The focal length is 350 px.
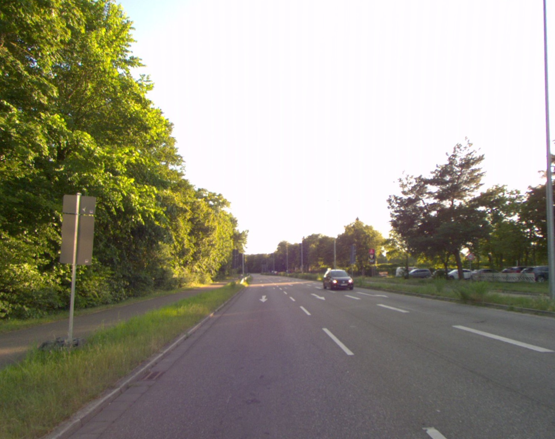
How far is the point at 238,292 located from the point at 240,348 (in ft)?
64.7

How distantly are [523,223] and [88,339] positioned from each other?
56362mm

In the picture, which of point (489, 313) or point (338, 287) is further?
point (338, 287)

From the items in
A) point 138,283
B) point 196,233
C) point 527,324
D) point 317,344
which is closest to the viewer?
point 317,344

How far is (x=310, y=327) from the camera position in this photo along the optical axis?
984 centimetres

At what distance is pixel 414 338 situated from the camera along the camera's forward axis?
25.6 feet

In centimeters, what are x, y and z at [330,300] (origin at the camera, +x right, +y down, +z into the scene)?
(278, 429, 1774)

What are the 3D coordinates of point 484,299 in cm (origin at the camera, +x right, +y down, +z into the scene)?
(784, 306, 1292)

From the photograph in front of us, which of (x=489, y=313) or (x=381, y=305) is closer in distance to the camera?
(x=489, y=313)

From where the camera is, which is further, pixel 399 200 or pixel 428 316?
pixel 399 200

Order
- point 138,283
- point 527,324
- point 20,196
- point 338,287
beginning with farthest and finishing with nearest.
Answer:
point 338,287, point 138,283, point 20,196, point 527,324

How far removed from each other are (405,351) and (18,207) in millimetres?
11757

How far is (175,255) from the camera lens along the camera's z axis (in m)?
28.0

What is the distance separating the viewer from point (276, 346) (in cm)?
734

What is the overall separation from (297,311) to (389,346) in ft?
23.4

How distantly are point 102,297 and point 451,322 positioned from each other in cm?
1386

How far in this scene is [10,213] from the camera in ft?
33.3

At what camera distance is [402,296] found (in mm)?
19468

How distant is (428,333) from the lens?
8.42 meters

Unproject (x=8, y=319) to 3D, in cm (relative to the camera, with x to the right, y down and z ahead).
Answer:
(-816, 304, 1005)

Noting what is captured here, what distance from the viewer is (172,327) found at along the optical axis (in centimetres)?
937

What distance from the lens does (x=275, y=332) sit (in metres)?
9.18

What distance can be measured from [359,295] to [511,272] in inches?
928
